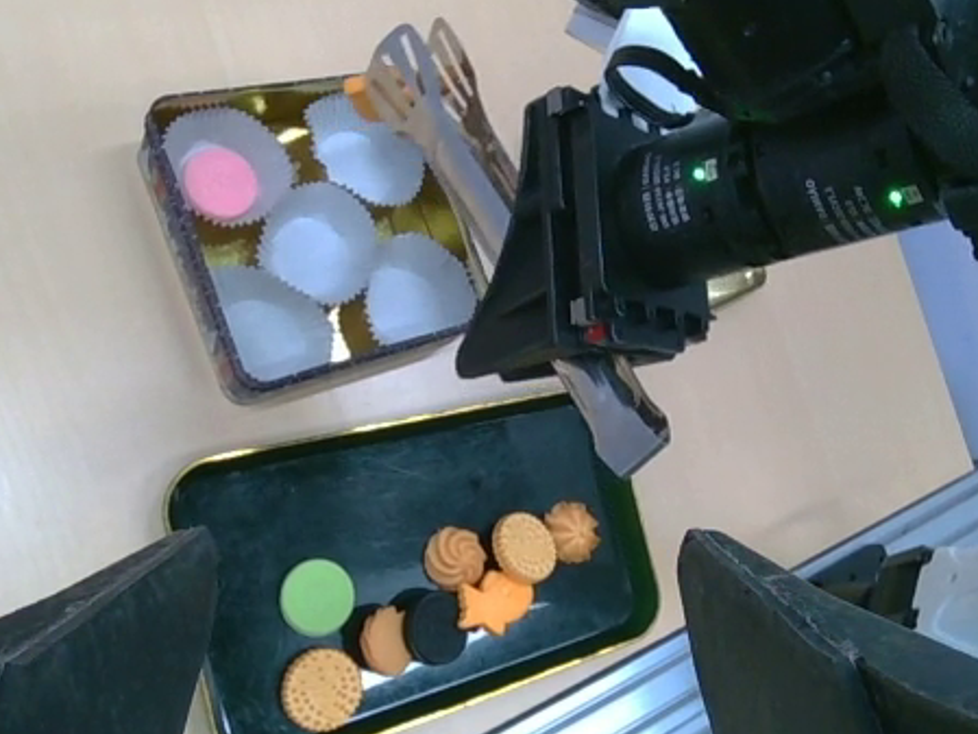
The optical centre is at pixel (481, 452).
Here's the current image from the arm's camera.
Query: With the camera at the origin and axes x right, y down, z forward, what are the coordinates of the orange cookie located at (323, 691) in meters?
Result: (-0.092, 0.139, 0.496)
